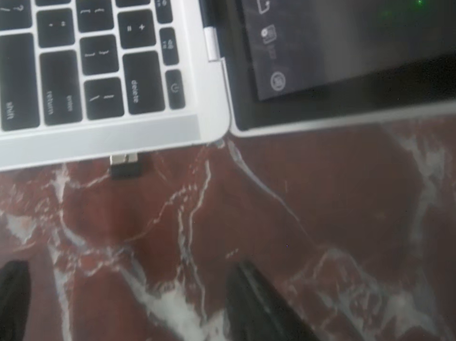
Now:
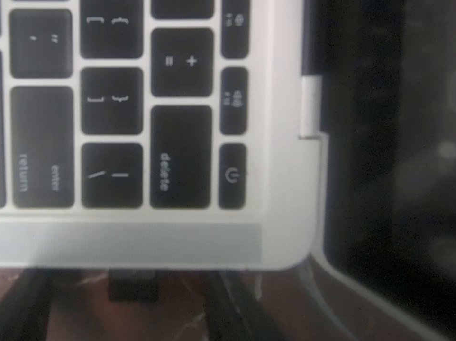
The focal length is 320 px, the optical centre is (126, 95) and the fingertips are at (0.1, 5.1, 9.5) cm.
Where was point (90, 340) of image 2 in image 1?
[101, 226]
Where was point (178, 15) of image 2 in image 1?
[131, 4]
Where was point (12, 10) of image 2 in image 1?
[37, 11]
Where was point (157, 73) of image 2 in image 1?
[123, 36]
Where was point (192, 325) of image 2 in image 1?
[169, 203]
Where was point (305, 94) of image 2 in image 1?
[208, 37]
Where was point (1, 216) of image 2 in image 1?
[38, 132]
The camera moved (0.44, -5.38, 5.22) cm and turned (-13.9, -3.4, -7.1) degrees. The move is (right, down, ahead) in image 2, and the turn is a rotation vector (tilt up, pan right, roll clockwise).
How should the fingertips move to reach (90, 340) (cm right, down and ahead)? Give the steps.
Match in image 1: (101, 226)
Lens distortion: small
Without the rotation = (101, 226) rotated by (13.9, 3.4, 7.1) degrees = (111, 139)
Disparity in y = 139 - 340 = -201 px
Pixels from centre = 139 - 95 = 44 px
Depth = (focal length * move down - pixels from centre * move ahead) / disparity = (320 * (-5.38) - 44 * 5.22) / (-201) = (-1721.6 - 229.68) / (-201) = -1951.28 / (-201) = 9.7 cm
Right of the camera ≈ -1.1 cm
Down from the camera ≈ 7.0 cm
Offset = (right, down, depth) - fingertips = (-1.1, 7.0, 9.7) - (0.1, 5.1, 9.5) = (-1.2, 1.9, 0.2) cm
Between the fingers? maybe
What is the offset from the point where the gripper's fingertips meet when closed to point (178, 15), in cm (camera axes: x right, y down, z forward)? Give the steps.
Match in image 1: (131, 4)
Lens distortion: small
Without the rotation = (131, 4) rotated by (13.9, 3.4, 7.1) degrees = (169, -86)
Disparity in y = -86 - 15 = -101 px
Pixels from centre = -86 - 95 = -181 px
Depth = (focal length * move down - pixels from centre * move ahead) / disparity = (320 * (-5.38) - (-181) * 5.22) / (-101) = (-1721.6 - (-944.82)) / (-101) = -776.78 / (-101) = 7.7 cm
Right of the camera = (x - centre x) * depth / focal length = (178 - 126) * 7.7 / 320 = 1.3 cm
Down from the camera = (y - centre y) * depth / focal length = (15 - 95) * 7.7 / 320 = -1.9 cm
Offset = (right, down, depth) - fingertips = (1.3, -1.9, 7.7) - (0.1, 5.1, 9.5) = (1.2, -7.0, -1.8) cm
Between the fingers? no
